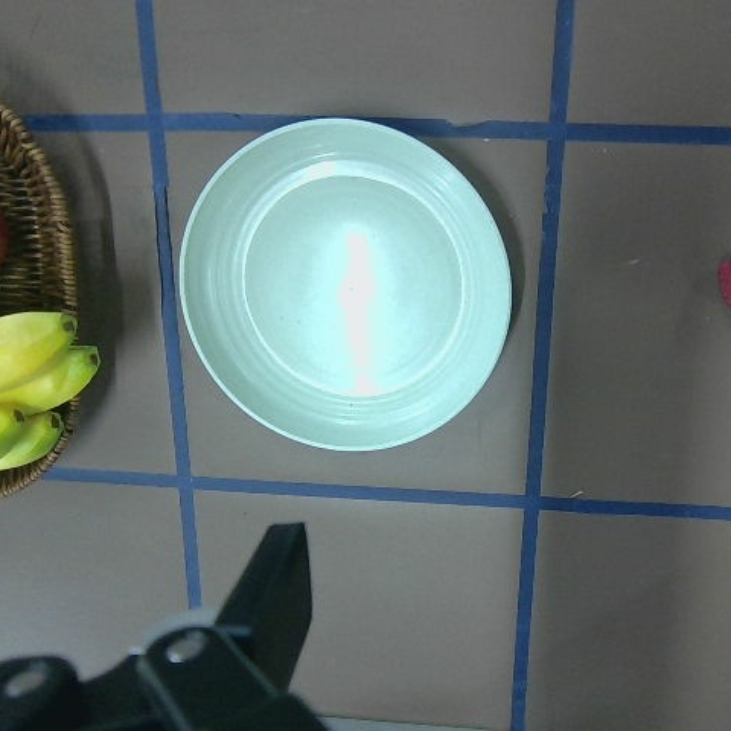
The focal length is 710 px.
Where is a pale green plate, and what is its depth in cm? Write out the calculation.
Location: (347, 293)
Edge pixels: (344, 119), (344, 450)
Span in the image = 450 − 119 = 331 px
True span ≈ 19.7 cm
Depth = focal length × true span / span in the image = 710 × 19.7 / 331 = 42.3 cm
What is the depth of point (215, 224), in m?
0.418
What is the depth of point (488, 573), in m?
0.494
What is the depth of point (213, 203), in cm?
41.1
